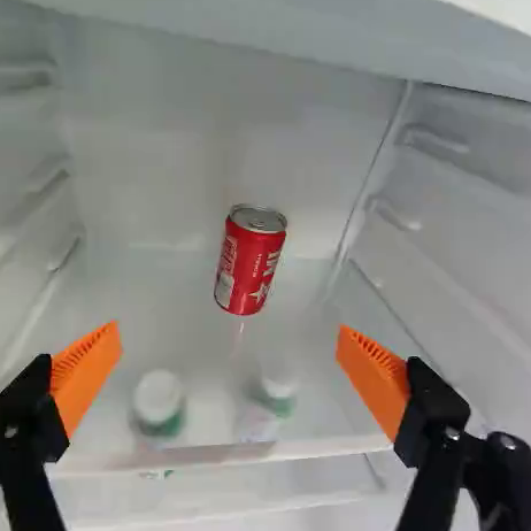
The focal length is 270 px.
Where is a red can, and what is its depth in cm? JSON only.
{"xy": [249, 262], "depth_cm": 25.4}
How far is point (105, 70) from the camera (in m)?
0.266
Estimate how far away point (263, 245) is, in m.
0.245
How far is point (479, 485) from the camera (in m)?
0.101
